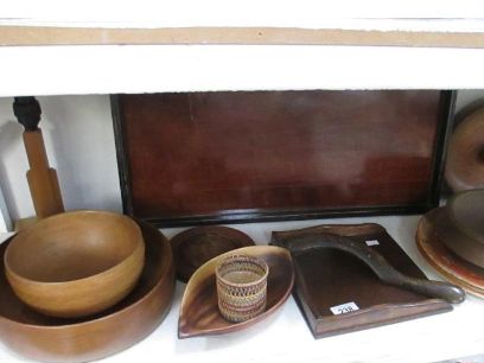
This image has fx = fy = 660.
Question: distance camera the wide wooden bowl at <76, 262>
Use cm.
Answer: 97.4 centimeters

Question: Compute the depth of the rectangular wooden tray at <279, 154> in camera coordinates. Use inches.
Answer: 44.5 inches

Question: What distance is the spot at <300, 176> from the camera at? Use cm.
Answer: 115.9 centimeters

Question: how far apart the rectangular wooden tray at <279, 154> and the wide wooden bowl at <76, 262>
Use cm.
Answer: 38.2 centimeters

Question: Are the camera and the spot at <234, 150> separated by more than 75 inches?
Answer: no

